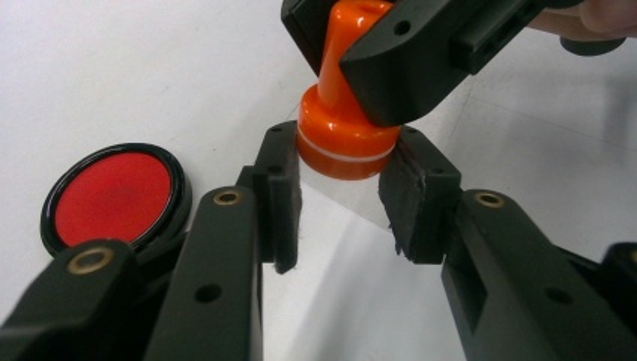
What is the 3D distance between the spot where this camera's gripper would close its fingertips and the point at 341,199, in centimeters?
6.4

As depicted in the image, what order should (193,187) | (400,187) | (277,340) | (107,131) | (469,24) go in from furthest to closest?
(107,131)
(193,187)
(277,340)
(400,187)
(469,24)

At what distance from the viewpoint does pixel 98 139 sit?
19.6cm

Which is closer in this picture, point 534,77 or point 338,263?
point 338,263

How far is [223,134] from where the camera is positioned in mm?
195

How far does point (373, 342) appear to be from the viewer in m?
0.134

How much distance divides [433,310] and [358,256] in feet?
0.129

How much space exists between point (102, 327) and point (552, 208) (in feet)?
0.620

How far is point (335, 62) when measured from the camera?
7.7cm

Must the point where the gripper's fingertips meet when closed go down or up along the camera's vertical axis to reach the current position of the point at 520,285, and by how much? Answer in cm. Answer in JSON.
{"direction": "down", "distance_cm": 2.3}

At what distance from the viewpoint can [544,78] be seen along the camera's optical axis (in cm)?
21.2

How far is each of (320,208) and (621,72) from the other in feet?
0.722

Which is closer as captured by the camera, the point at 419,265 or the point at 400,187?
the point at 400,187

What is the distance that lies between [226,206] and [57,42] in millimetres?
276

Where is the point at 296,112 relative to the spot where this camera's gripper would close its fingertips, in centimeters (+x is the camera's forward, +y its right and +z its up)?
(9.5, -1.8, 3.8)

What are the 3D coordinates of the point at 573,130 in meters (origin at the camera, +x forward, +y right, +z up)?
(0.189, 0.149, 0.030)

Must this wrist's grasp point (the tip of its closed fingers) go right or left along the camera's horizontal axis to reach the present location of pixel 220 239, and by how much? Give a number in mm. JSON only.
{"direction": "left", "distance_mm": 23}

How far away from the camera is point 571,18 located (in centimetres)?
11.5

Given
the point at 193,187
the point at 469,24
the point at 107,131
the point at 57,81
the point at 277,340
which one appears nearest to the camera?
the point at 469,24

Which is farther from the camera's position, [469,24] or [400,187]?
[400,187]

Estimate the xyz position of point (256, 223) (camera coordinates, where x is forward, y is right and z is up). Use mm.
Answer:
(68, -13, -9)

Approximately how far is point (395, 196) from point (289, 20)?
0.057m

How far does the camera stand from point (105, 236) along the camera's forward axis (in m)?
0.149

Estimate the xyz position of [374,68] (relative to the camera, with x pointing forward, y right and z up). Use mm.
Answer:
(68, 12, 23)

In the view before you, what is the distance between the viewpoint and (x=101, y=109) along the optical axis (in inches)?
8.25

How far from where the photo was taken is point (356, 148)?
0.088m

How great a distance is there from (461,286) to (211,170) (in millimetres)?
143
